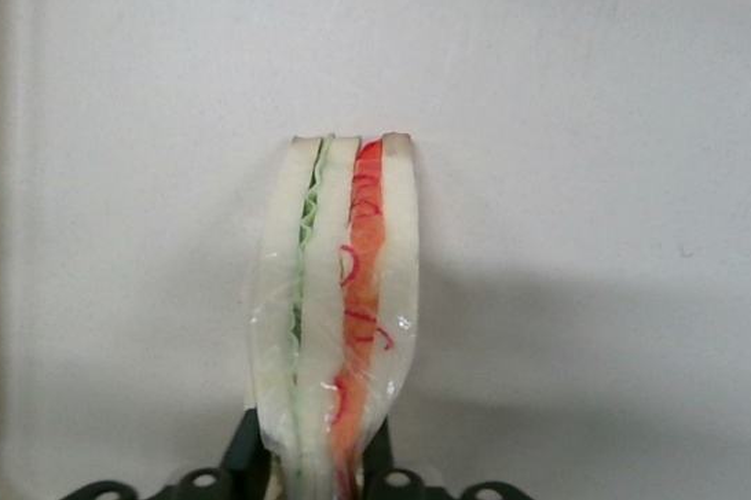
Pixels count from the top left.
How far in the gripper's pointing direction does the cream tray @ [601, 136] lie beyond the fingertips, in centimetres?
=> 5.6cm
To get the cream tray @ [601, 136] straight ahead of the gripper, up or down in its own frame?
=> up
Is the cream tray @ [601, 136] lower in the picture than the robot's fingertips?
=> no
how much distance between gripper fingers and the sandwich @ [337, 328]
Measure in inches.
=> 1.7in
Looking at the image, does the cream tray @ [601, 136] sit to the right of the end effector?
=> yes
